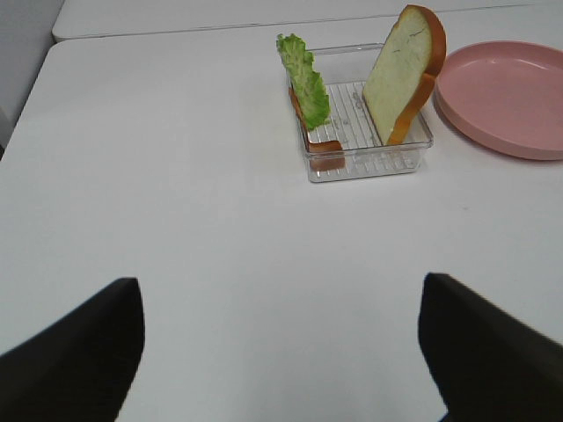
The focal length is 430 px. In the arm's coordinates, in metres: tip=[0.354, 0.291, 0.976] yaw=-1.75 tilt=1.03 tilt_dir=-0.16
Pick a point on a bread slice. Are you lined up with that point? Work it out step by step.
Bread slice: pixel (399, 85)
Spot straight below the gripper: below the picture
Gap right in the picture ~ 0.129 m
Gap up in the picture ~ 0.332 m
Picture right, in the arm's axes = (cos(yaw), sin(yaw)) = (cos(-1.75), sin(-1.75)) = (-0.178, -0.984)
Picture up, in the arm's axes = (-sin(yaw), cos(yaw)) = (0.984, -0.178)
Move = gap right * picture right + gap up * picture up = 0.129 * (-0.178, -0.984) + 0.332 * (0.984, -0.178) = (0.304, -0.186) m
Target = tip + move = (0.354, 0.291) + (0.304, -0.186) = (0.658, 0.105) m
Distance to move = sqrt(0.304**2 + (-0.186)**2) = 0.356 m
Lined up (within 0.02 m)? 0.356 >= 0.02, so no
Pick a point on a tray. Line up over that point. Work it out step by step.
Tray: pixel (358, 156)
Spot straight below the gripper: below the picture
Gap right in the picture ~ 0.079 m
Gap up in the picture ~ 0.255 m
Picture right, in the arm's axes = (cos(yaw), sin(yaw)) = (cos(-1.75), sin(-1.75)) = (-0.178, -0.984)
Picture up, in the arm's axes = (-sin(yaw), cos(yaw)) = (0.984, -0.178)
Move = gap right * picture right + gap up * picture up = 0.079 * (-0.178, -0.984) + 0.255 * (0.984, -0.178) = (0.237, -0.123) m
Target = tip + move = (0.354, 0.291) + (0.237, -0.123) = (0.591, 0.168) m
Distance to move = sqrt(0.237**2 + (-0.123)**2) = 0.267 m
Already lined up (within 0.02 m)? 0.267 >= 0.02, so no
